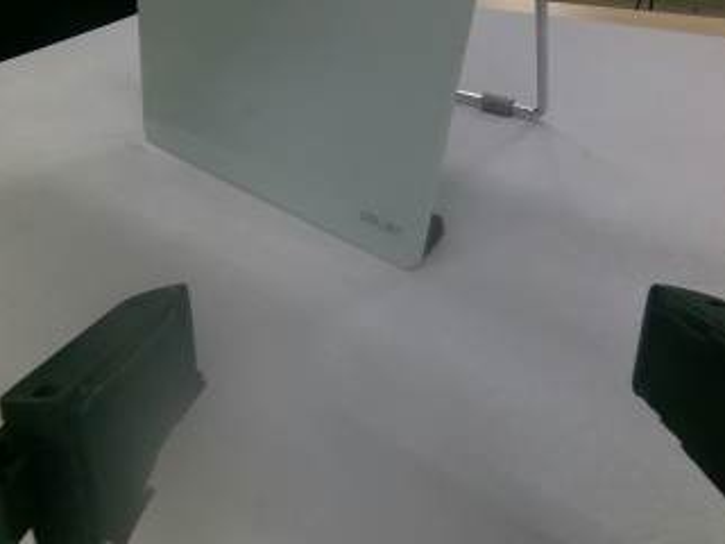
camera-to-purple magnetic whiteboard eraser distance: Purple magnetic whiteboard eraser not found
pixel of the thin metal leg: (542, 69)
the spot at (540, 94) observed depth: 25.7 cm
